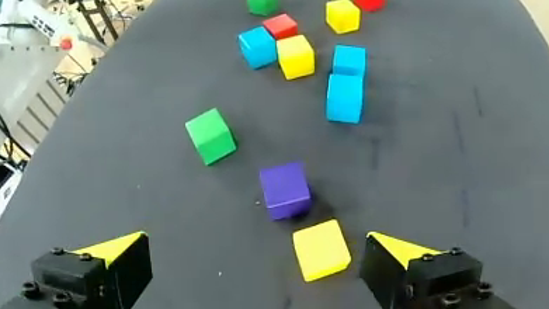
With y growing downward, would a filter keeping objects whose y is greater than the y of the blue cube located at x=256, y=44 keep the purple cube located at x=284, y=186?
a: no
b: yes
b
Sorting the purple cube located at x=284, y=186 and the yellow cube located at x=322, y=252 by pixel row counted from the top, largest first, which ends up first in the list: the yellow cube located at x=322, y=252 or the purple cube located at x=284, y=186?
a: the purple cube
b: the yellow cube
b
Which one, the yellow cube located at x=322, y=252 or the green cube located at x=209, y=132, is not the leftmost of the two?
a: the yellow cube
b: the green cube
a
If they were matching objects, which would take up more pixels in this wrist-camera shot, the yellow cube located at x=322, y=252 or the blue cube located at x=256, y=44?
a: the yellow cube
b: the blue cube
a
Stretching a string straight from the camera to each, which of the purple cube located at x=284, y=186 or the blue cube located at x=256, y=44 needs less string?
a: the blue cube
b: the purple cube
b
